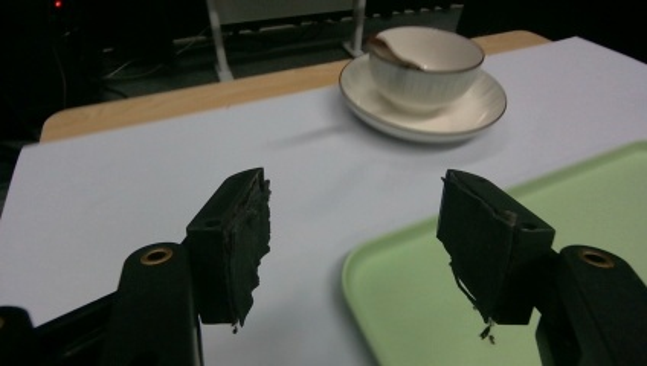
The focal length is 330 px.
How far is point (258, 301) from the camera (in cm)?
21.8
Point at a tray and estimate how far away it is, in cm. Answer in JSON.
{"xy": [421, 324], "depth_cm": 20.5}
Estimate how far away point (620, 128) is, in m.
0.38
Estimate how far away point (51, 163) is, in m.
0.30
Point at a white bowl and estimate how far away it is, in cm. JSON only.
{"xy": [423, 81], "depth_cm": 30.6}
